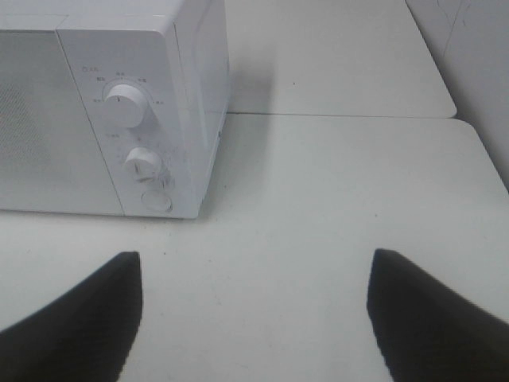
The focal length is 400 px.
Query: gripper aperture needed for the round button at (156, 200)?
Result: I'd say 3.6cm.
Query: Tell me how far it is between the round button at (156, 200) and the white knob at (126, 105).
Result: approx 14.6cm
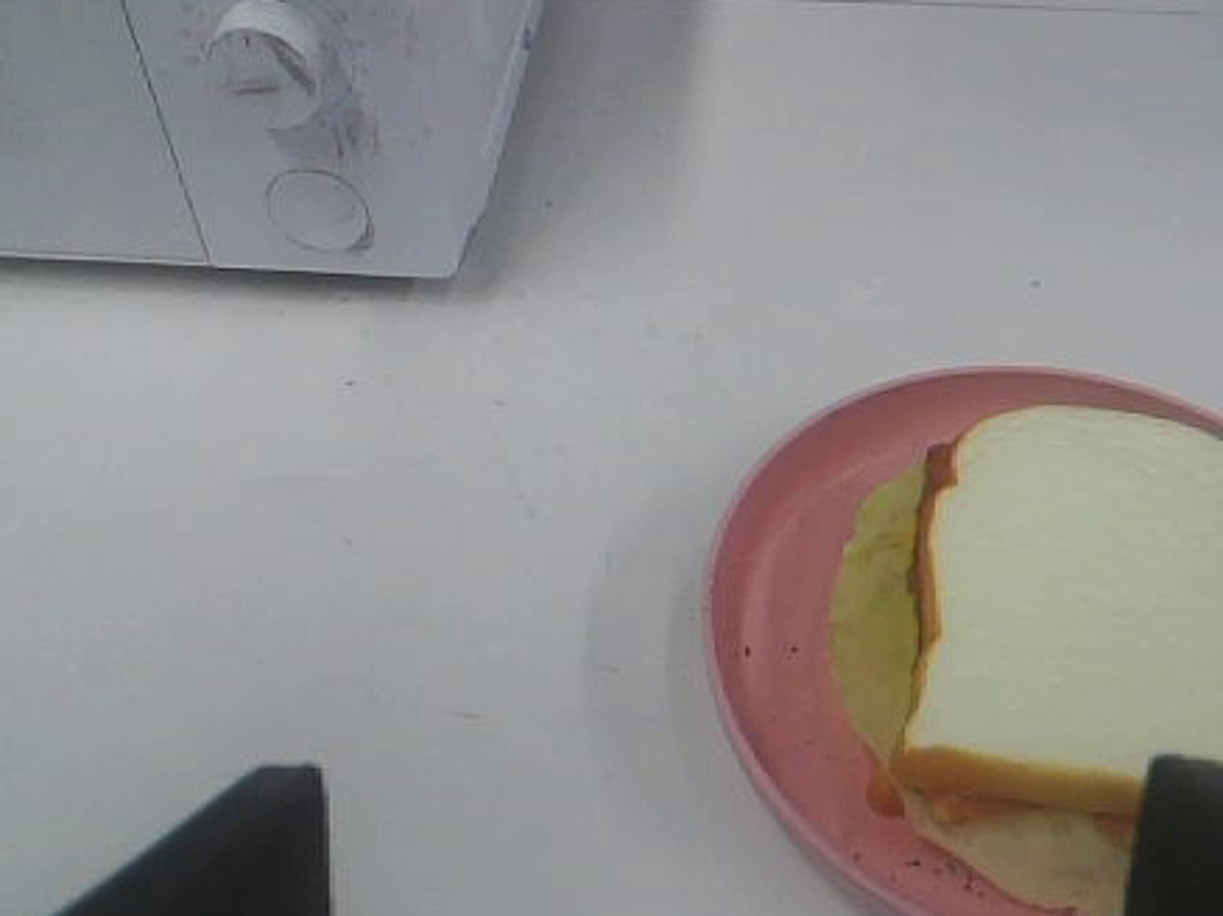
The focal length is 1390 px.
Query: Tell me how far it is between the pink plate at (783, 532) and the white knob at (269, 51).
Result: approx 21.9cm
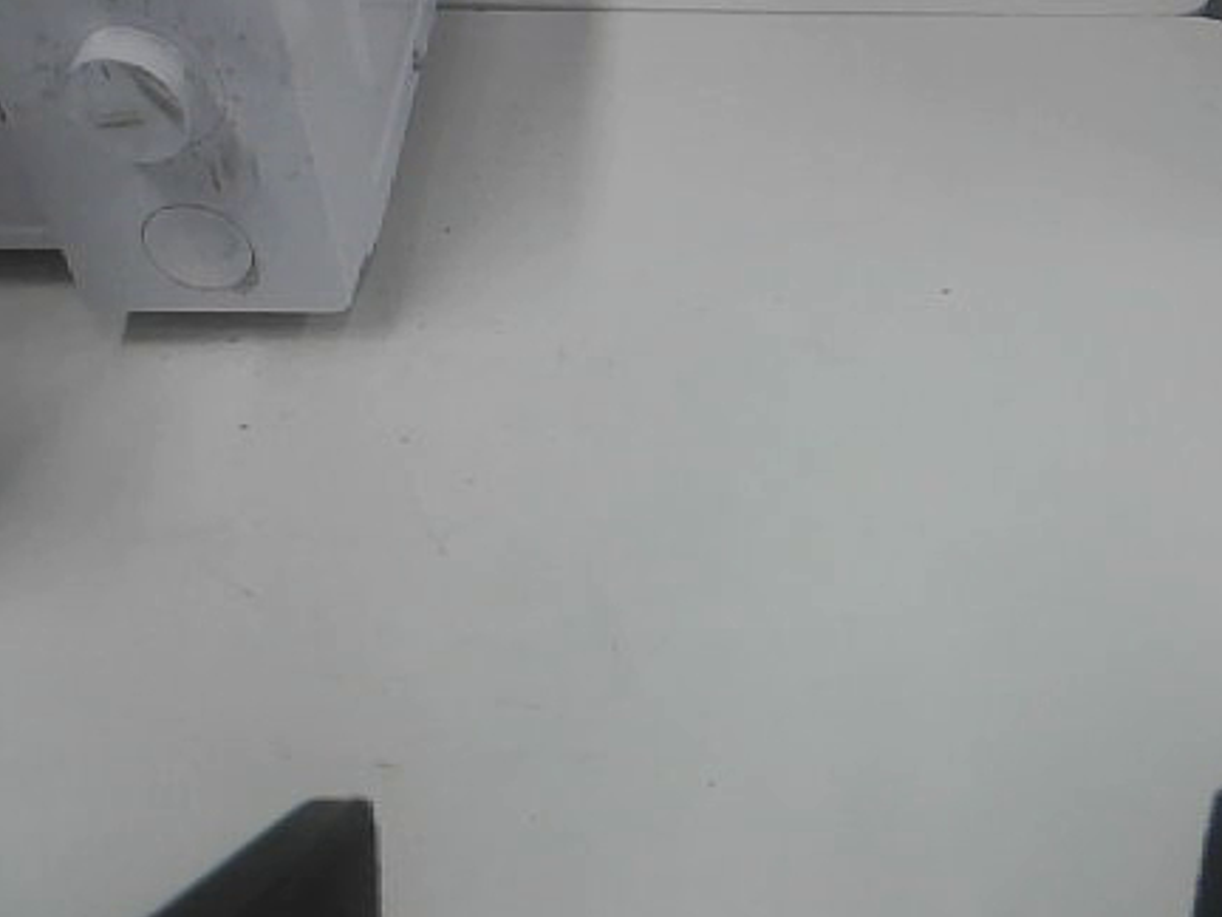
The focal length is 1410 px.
Query: Tell me how far it is between the round button at (196, 244) and the white knob at (140, 100).
Result: approx 6.8cm
